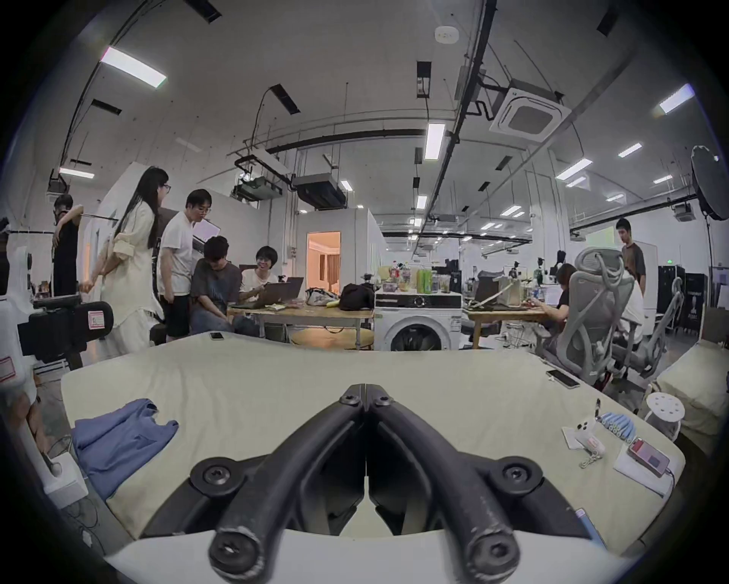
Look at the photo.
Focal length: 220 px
point (235, 286) camera range:
5.5 ft
depth reading for point (224, 250):
4.8 ft
point (494, 143) z-depth:
15.7 ft
